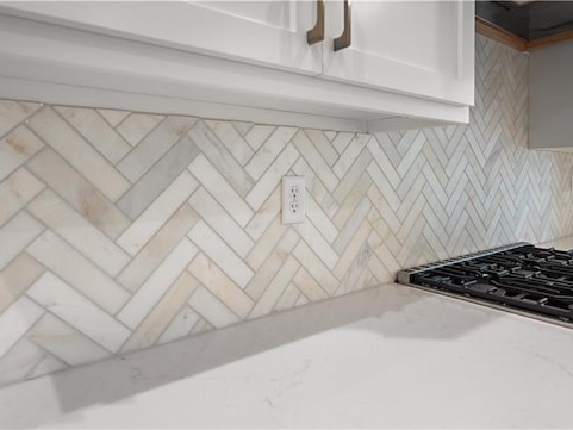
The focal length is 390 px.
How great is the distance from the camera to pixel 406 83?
74cm

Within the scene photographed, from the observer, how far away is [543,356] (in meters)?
0.75

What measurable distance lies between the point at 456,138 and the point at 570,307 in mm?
754

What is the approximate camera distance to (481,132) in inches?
63.9

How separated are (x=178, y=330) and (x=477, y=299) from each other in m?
0.78

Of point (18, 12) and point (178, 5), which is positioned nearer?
point (18, 12)

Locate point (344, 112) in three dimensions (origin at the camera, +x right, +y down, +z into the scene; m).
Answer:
(0.14, -0.25, 0.96)

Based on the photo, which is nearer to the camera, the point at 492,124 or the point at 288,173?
the point at 288,173

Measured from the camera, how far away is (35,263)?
0.65 m

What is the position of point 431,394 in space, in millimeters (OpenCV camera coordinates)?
(223, 276, 610)

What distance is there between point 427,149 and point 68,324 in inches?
47.1

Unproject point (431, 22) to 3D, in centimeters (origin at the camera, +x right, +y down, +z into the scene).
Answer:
(29, -39, 80)

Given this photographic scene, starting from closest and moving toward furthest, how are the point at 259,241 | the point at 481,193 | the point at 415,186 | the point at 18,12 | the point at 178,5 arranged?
the point at 18,12 → the point at 178,5 → the point at 259,241 → the point at 415,186 → the point at 481,193

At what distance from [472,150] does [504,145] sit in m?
0.29

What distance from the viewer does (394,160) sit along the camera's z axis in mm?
1270

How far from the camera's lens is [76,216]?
0.69m

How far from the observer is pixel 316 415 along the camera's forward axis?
556 millimetres

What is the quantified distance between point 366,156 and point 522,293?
0.56m

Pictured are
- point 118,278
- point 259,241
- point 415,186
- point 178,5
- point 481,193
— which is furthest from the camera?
point 481,193

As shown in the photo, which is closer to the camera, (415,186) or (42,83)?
(42,83)

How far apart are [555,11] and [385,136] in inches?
38.6

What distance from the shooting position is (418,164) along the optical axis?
135 cm

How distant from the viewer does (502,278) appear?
1.19 m
